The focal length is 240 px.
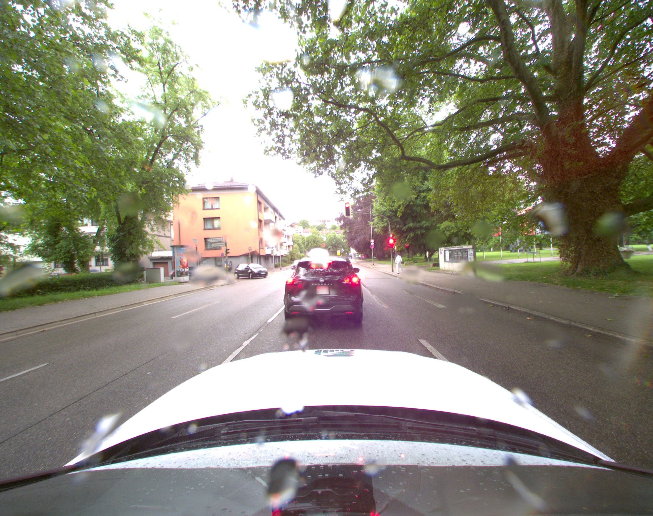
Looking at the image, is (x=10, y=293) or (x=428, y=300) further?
(x=10, y=293)

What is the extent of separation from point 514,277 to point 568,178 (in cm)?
449

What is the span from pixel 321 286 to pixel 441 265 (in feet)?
59.0

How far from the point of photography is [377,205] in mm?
32886

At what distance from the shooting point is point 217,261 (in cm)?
3441

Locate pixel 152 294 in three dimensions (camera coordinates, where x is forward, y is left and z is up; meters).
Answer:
(12.27, 8.99, -1.89)

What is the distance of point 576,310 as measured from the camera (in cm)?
580

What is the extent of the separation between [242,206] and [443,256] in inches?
1042

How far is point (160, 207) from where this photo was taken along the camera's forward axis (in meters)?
15.3

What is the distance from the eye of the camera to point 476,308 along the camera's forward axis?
280 inches

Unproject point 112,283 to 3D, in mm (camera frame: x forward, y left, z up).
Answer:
(16095, 14400, -1770)

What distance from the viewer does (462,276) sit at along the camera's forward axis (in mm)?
14592

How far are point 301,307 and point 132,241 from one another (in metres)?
18.6

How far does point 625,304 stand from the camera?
5.85m

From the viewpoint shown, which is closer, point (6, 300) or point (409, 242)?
point (6, 300)

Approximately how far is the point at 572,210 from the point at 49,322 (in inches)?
693

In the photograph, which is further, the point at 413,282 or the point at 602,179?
the point at 413,282

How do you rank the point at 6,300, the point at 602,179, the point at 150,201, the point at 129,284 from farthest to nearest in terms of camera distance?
the point at 129,284
the point at 150,201
the point at 6,300
the point at 602,179

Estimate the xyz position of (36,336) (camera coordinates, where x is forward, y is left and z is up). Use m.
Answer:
(6.08, 7.33, -1.97)

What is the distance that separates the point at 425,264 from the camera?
29487mm

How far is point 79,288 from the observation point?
46.1 feet

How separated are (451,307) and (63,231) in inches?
1063

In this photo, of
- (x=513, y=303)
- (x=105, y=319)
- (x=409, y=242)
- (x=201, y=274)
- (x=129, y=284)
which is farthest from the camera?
(x=409, y=242)
